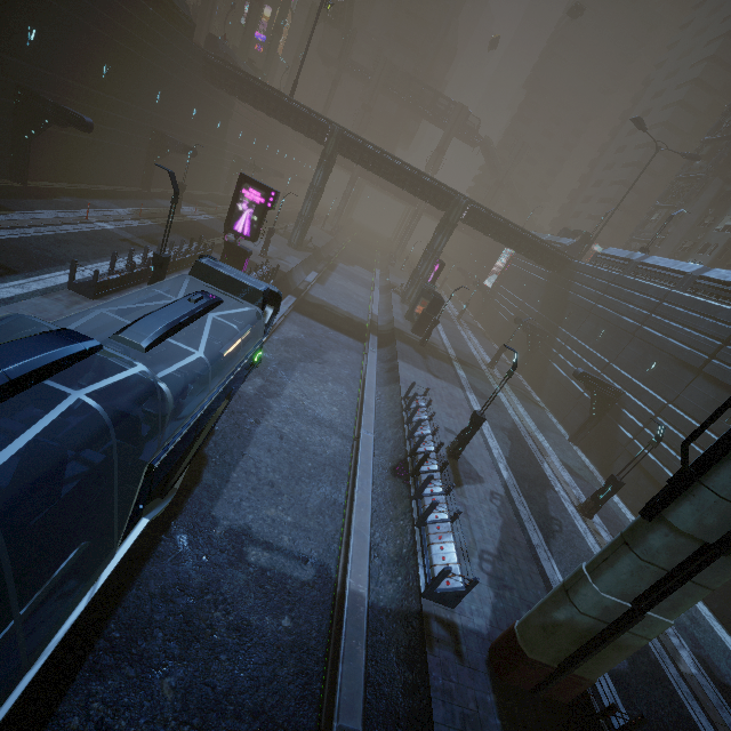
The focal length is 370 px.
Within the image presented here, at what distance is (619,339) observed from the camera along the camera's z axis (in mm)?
27250

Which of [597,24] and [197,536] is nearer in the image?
[197,536]

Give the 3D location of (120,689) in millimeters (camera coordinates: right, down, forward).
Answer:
(-4441, 5869, 6625)

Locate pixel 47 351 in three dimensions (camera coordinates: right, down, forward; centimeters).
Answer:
(-364, -16, 418)

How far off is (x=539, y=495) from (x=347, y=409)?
10.2 metres

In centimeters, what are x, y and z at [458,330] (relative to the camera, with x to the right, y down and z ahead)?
(1069, -400, 4197)

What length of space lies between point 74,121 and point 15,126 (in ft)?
10.7

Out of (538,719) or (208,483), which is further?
(208,483)

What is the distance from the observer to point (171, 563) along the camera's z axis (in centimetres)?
876

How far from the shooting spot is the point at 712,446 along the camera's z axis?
6.38m

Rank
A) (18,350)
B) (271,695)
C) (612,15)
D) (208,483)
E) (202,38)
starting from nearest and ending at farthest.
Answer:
(18,350), (271,695), (208,483), (202,38), (612,15)

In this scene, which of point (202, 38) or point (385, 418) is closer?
point (385, 418)

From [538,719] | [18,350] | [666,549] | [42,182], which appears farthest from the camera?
[42,182]

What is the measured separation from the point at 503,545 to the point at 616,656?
5050 millimetres

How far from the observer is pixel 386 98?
79.0 meters

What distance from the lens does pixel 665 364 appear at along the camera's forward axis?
22.9 metres

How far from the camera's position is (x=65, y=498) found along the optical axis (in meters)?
6.13

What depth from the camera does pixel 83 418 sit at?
260 inches

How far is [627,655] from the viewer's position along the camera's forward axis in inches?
321

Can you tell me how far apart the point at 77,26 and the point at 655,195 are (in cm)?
7755

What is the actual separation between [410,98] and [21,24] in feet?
227

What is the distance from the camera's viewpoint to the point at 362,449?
14859 millimetres

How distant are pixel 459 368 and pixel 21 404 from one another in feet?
88.3
